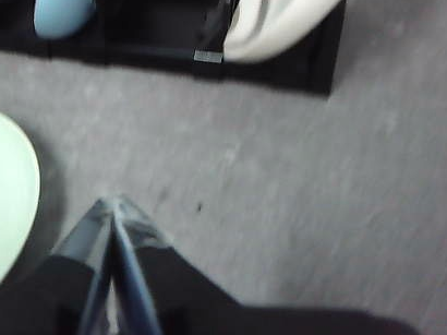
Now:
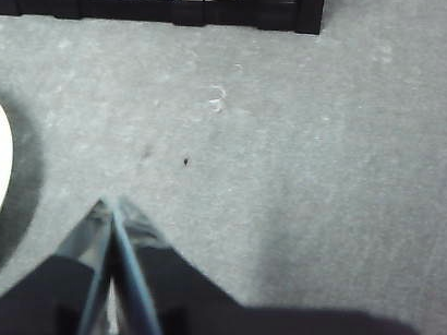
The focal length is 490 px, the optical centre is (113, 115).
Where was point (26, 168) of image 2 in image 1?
[50, 203]
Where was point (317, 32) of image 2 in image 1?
[327, 96]
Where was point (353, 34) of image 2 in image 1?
[361, 100]
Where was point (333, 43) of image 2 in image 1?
[341, 107]
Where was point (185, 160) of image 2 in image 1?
[200, 206]
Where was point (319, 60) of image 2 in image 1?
[328, 122]
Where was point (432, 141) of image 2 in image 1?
[430, 205]
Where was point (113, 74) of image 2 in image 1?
[135, 121]
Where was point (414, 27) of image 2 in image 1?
[418, 98]
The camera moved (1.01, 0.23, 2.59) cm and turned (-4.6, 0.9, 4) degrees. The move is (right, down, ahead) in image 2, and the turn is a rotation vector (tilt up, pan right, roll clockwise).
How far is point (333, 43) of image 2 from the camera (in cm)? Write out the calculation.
In image 1: (341, 107)
Lens distortion: small
Without the rotation = (341, 107) rotated by (4.6, -0.9, -4) degrees = (331, 52)
Shift in y = 52 − 43 = 9 px, too small to triangulate
Estimated depth ≈ 32.5 cm
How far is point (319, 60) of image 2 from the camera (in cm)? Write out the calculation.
In image 1: (328, 122)
Lens distortion: small
Without the rotation = (328, 122) rotated by (4.6, -0.9, -4) degrees = (318, 68)
Shift in y = 68 − 60 = 8 px, too small to triangulate
Estimated depth ≈ 31.8 cm
